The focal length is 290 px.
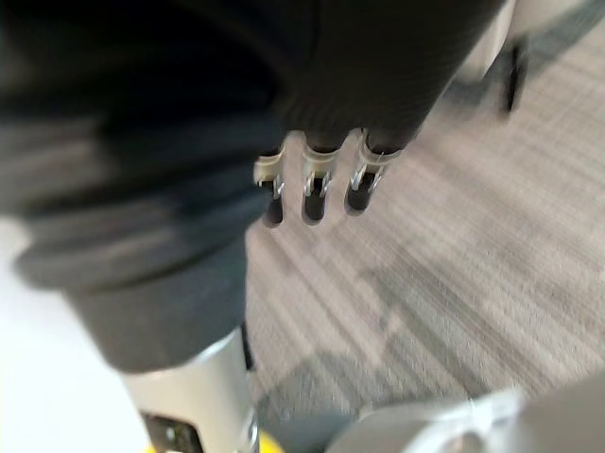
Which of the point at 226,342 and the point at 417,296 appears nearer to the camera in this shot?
the point at 226,342

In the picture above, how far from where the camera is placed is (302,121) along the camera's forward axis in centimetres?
7.0

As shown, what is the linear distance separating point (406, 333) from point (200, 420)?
0.502 m

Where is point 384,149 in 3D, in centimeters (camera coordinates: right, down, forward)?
(3.9, -3.8, 12.2)

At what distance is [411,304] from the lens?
0.512m

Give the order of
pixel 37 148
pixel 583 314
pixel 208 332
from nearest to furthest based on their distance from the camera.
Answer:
pixel 37 148 < pixel 208 332 < pixel 583 314

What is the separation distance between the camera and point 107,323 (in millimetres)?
54

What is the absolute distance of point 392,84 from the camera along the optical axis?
0.218ft

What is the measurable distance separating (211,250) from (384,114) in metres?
0.058

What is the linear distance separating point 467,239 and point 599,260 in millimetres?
183

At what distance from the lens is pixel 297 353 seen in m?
0.560

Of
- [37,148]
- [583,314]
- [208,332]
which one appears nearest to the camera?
[37,148]

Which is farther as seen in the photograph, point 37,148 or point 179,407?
point 179,407

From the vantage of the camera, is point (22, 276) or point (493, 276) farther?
point (493, 276)

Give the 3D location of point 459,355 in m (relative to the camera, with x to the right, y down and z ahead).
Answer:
(0.269, 0.189, 0.458)

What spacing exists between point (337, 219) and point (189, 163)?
1.959 feet

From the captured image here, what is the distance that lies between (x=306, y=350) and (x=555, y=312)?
1.339 ft

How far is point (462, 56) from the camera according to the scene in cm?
6.4

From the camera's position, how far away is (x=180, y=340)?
0.057 meters

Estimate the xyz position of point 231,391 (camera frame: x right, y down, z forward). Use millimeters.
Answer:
(-15, 36, 67)

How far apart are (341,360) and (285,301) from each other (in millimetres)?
162

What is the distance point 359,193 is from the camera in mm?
175

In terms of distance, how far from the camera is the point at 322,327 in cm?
55.9
